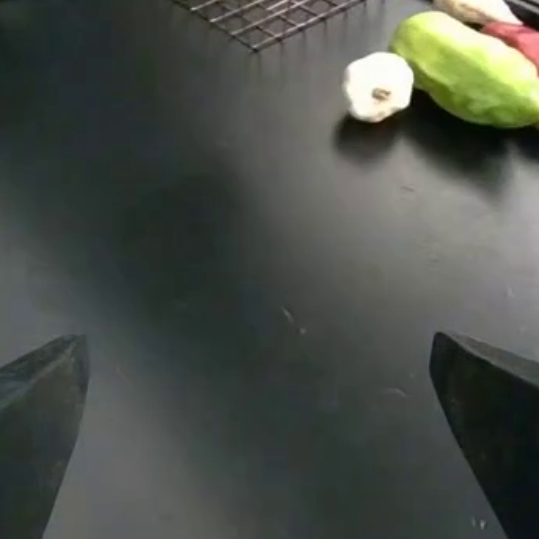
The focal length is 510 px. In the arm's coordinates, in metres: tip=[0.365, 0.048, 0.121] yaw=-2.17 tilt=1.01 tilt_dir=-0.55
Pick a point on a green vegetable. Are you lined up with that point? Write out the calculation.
Green vegetable: pixel (475, 76)
Where the gripper would land if it went straight down: (270, 501)
Error right in the image ≈ 0.143 m
Error up in the image ≈ 0.243 m
Image right, in the arm's axes = (cos(yaw), sin(yaw)) = (cos(-2.17), sin(-2.17)) = (-0.564, -0.826)
Image up, in the arm's axes = (-sin(yaw), cos(yaw)) = (0.826, -0.564)
Move = error right * image right + error up * image up = 0.143 * (-0.564, -0.826) + 0.243 * (0.826, -0.564) = (0.120, -0.255) m
Goal = tip + move = (0.365, 0.048) + (0.120, -0.255) = (0.485, -0.207) m
Length of the move = sqrt(0.120^2 + (-0.255)^2) = 0.282 m
Lined up (within 0.02 m)? 0.282 >= 0.02, so no
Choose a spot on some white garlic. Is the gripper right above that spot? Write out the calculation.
White garlic: pixel (377, 85)
Where the gripper would land if it went straight down: (270, 501)
Error right in the image ≈ 0.082 m
Error up in the image ≈ 0.244 m
Image right, in the arm's axes = (cos(yaw), sin(yaw)) = (cos(-2.17), sin(-2.17)) = (-0.564, -0.826)
Image up, in the arm's axes = (-sin(yaw), cos(yaw)) = (0.826, -0.564)
Move = error right * image right + error up * image up = 0.082 * (-0.564, -0.826) + 0.244 * (0.826, -0.564) = (0.155, -0.205) m
Goal = tip + move = (0.365, 0.048) + (0.155, -0.205) = (0.520, -0.157) m
Length of the move = sqrt(0.155^2 + (-0.205)^2) = 0.257 m
Lined up (within 0.02 m)? 0.257 >= 0.02, so no
